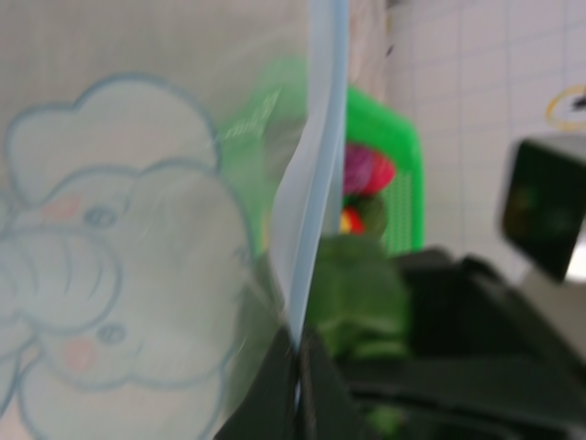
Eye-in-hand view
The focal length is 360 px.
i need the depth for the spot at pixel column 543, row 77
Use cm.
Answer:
61.3
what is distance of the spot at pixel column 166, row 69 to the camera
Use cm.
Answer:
31.8
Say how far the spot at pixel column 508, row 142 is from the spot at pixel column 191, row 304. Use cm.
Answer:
63.2
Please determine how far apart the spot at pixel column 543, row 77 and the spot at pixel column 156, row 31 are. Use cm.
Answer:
63.6
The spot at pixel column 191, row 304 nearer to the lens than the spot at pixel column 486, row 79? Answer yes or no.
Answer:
Yes.
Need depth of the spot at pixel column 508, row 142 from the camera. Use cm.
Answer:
65.0
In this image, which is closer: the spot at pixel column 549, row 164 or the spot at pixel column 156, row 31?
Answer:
spot at pixel column 549, row 164
